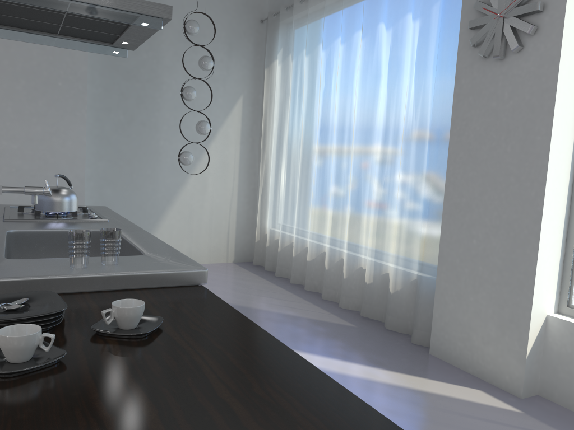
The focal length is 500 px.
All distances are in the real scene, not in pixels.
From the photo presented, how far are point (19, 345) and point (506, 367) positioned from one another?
9.38ft

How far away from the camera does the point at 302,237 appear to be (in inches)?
210

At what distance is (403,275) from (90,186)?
3.56 metres

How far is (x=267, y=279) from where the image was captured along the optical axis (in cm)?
563

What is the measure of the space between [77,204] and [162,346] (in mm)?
1927

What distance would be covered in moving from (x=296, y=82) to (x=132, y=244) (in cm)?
377

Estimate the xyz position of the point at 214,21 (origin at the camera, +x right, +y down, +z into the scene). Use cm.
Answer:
(-86, -232, 596)

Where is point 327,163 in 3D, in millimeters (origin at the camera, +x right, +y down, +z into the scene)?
(400, -517, 4957)

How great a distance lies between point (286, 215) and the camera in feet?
18.4

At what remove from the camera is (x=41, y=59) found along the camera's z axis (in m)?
4.38

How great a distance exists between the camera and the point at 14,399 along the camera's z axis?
846 millimetres

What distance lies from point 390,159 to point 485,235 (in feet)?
3.85

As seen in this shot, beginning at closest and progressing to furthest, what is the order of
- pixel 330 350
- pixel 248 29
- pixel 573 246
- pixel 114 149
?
pixel 573 246 < pixel 330 350 < pixel 114 149 < pixel 248 29

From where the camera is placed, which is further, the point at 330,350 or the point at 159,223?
the point at 159,223

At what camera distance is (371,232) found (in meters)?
4.23

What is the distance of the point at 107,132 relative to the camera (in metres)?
5.52

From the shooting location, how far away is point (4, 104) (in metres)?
4.28

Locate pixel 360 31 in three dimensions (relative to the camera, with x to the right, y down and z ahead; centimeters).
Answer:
(67, -167, 451)

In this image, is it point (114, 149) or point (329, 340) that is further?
point (114, 149)

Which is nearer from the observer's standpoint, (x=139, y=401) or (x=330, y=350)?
(x=139, y=401)

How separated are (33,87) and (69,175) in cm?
82

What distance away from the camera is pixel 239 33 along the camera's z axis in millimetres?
6124

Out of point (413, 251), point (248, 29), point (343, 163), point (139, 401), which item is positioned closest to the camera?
point (139, 401)
